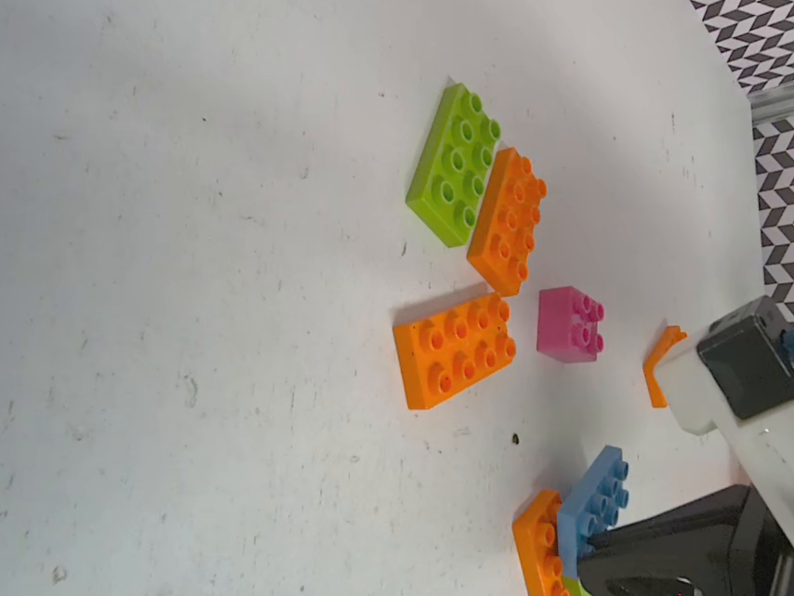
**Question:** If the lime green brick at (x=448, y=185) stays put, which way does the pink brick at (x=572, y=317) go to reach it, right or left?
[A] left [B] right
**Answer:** [A]

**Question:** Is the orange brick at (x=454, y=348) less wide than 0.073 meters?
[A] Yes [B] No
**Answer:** [A]

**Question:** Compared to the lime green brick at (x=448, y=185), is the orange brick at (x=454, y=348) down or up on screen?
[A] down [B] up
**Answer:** [A]

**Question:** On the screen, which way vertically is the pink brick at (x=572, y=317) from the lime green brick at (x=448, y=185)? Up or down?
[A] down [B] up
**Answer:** [A]

